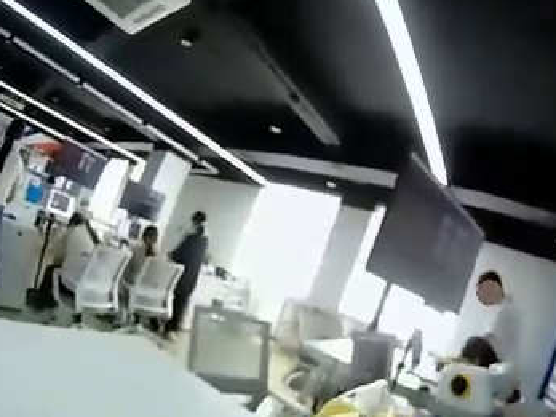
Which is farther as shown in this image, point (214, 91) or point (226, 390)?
point (214, 91)

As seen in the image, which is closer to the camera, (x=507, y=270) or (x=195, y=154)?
(x=507, y=270)

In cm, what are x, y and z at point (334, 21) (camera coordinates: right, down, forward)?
(32.2, -137.7, 218.6)

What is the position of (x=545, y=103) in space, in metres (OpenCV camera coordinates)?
(1.860, -0.872, 1.816)

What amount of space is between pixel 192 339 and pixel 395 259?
37.57 inches

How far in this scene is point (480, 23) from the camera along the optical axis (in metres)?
1.540

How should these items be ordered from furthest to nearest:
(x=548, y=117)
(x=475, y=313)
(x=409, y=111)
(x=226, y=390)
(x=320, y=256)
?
1. (x=320, y=256)
2. (x=475, y=313)
3. (x=409, y=111)
4. (x=548, y=117)
5. (x=226, y=390)

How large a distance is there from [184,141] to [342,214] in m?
3.070

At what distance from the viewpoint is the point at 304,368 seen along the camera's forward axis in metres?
2.238

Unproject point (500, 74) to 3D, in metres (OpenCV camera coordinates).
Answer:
(1.450, -1.007, 1.843)

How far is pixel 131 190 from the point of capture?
3.397 m

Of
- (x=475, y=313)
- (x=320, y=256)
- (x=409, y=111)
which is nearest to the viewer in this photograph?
(x=409, y=111)

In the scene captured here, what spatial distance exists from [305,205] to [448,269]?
4513 millimetres

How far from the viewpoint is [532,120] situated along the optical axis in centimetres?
207.6

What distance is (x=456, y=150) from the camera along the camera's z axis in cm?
307.7

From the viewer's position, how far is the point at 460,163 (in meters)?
3.269

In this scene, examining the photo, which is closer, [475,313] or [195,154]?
[475,313]

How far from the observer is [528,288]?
11.094 ft

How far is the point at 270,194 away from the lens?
5.884m

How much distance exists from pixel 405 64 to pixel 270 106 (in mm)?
2321

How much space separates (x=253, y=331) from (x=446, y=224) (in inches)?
41.24

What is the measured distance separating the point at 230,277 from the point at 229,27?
3122 mm

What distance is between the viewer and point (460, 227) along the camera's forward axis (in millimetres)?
1023
